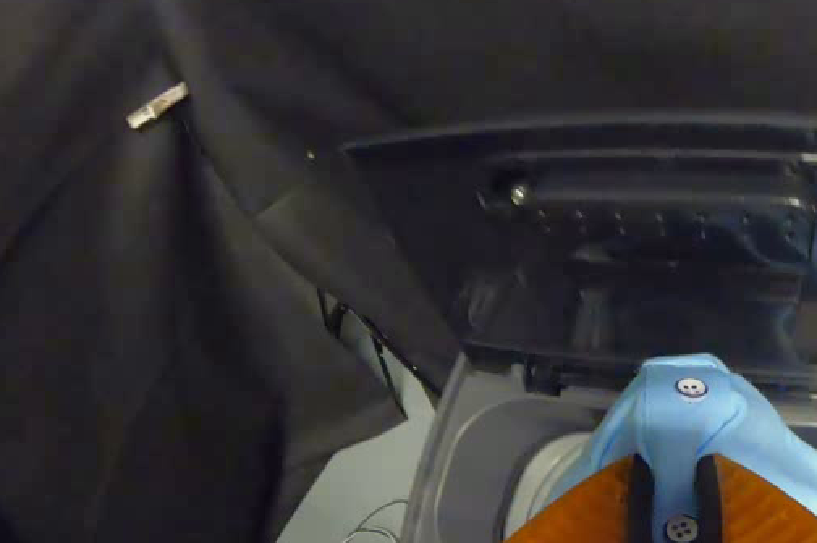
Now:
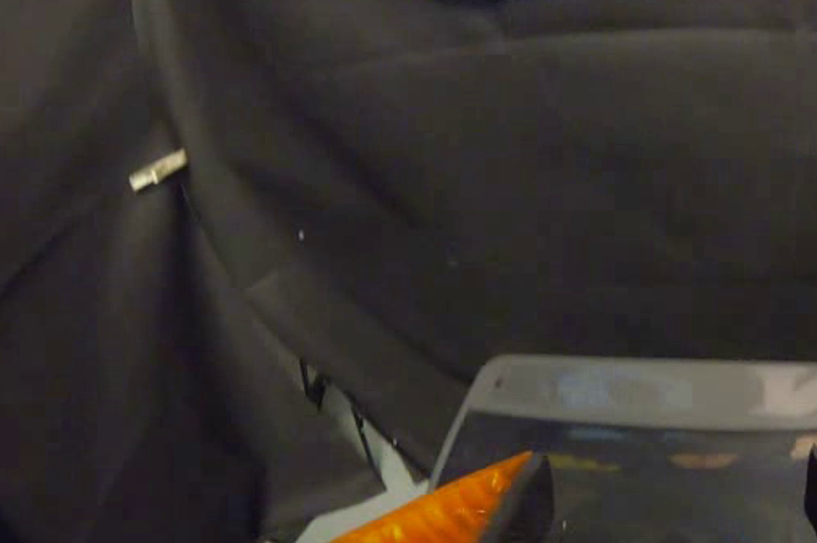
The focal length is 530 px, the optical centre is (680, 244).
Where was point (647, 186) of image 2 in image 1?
[681, 95]
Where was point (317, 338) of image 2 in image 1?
[334, 264]
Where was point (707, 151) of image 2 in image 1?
[749, 57]
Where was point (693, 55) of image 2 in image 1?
out of view
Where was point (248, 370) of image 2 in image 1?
[264, 303]
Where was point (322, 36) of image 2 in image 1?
out of view
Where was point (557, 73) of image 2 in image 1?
out of view
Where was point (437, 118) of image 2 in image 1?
[445, 26]
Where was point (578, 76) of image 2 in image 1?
out of view
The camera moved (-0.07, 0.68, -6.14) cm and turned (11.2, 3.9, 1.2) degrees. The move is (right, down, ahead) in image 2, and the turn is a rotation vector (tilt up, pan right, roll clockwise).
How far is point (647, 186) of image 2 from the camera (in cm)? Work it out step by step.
In image 1: (681, 95)
Lens distortion: too large to triangulate
Depth ≈ 61.9 cm
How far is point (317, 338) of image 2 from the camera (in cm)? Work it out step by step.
In image 1: (334, 264)
Lens distortion: too large to triangulate
Depth ≈ 82.6 cm
